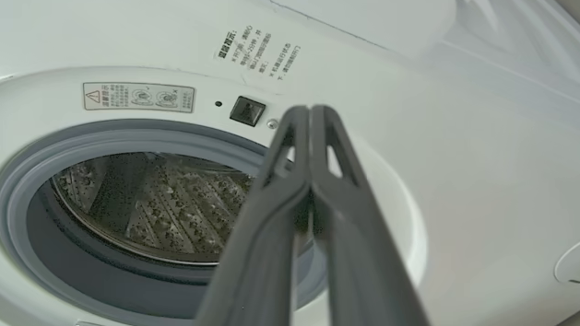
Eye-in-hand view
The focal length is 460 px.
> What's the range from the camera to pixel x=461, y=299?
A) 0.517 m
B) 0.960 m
A
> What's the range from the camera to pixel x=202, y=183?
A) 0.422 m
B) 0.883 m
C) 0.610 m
B
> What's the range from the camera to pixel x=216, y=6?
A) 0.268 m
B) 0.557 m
A
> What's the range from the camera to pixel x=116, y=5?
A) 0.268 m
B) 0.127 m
A
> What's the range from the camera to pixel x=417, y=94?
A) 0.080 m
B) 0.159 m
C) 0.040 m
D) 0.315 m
D
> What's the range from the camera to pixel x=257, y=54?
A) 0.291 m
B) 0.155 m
A
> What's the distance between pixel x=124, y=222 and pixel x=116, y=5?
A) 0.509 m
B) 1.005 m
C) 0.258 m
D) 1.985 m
A
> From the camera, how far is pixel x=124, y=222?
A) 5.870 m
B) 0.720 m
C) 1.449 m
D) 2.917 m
B
